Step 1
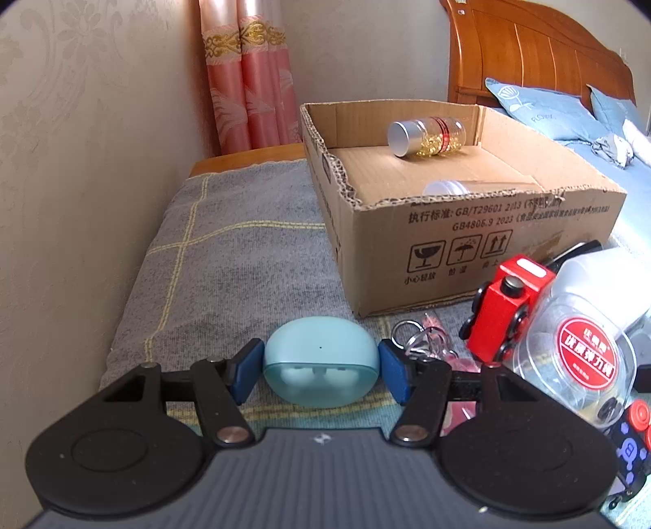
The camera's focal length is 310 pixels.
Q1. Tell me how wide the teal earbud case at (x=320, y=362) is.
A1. ~5.1 centimetres

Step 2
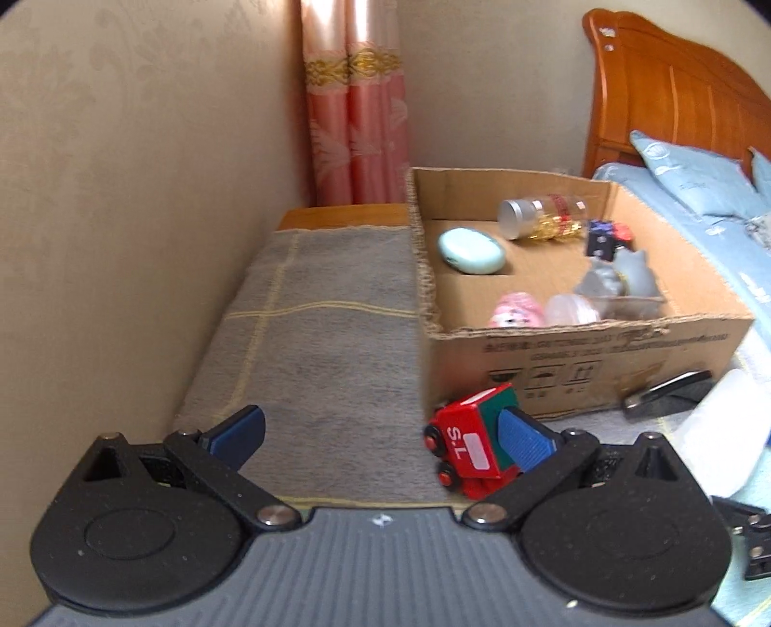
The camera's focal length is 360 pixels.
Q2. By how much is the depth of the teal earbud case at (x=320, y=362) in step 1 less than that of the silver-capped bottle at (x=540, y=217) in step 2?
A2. 18.9 centimetres

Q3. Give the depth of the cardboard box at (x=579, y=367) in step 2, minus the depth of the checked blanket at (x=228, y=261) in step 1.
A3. -4.9 centimetres

